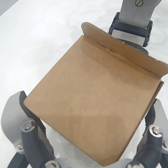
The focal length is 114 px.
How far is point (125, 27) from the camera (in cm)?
14.5
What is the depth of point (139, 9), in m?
0.126
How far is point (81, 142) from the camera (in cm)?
8.1
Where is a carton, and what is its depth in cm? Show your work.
Location: (92, 100)
Endpoints: (65, 137), (133, 48)
Apparent size = √((133 - 65)² + (137 - 48)²) = 112 px
True size ≈ 8.9 cm
Distance = focal length · true size / apparent size = 114 · 8.9 / 112 = 9.1 cm
